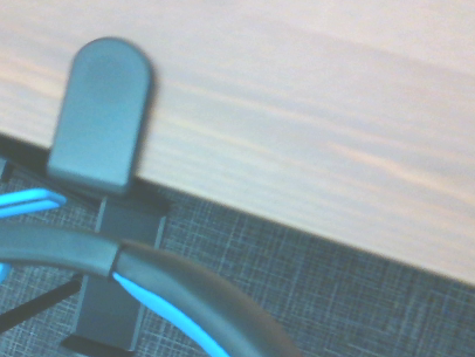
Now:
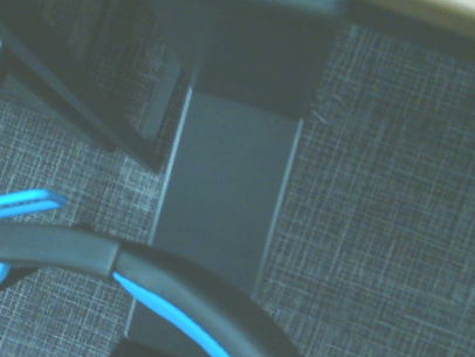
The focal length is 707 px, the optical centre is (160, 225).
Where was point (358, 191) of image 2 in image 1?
[307, 242]
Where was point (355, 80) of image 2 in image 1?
hidden
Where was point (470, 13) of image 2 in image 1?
[180, 190]
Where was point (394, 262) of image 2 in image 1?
[339, 300]
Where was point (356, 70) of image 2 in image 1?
hidden
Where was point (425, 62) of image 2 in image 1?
hidden
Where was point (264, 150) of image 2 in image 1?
[144, 233]
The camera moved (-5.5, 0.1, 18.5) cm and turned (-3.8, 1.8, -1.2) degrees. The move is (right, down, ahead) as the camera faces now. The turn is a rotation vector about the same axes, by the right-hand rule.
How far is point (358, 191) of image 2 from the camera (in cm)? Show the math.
Match in image 1: (307, 242)
Lens distortion: small
Without the rotation = (307, 242) rotated by (3.8, -1.8, 1.2) degrees = (284, 198)
Shift in x = 284 - 358 = -74 px
Pixels from centre = 284 - 160 = 124 px
Depth = (focal length * move right - pixels from centre * move ahead) / shift = (707 * (-5.5) - 124 * 18.5) / (-74) = (-3888.5 - 2294) / (-74) = -6182.5 / (-74) = 83.5 cm
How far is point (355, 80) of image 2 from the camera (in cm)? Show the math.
Match in image 1: hidden, so can't triangulate
Depth by eye ~ 85.4 cm
